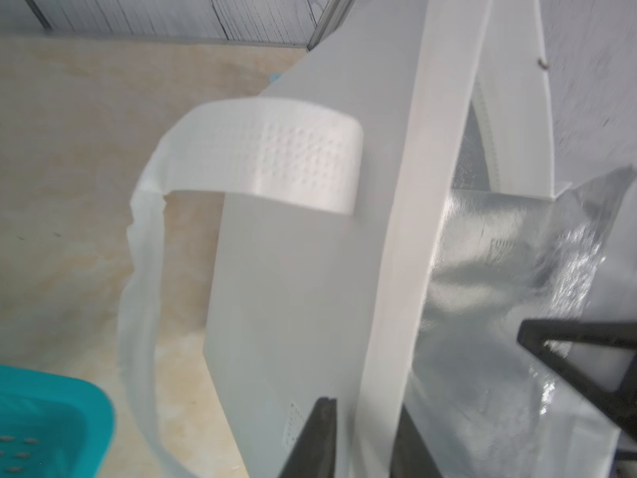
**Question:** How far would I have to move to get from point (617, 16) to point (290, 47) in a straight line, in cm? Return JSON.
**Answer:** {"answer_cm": 51.5}

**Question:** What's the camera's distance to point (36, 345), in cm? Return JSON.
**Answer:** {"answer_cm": 26.2}

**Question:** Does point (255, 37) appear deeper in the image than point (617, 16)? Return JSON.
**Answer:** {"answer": true}

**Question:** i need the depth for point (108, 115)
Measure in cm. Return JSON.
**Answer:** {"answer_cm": 35.6}

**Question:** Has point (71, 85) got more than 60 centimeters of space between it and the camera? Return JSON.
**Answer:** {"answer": false}

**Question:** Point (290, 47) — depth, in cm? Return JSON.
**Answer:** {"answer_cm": 56.9}

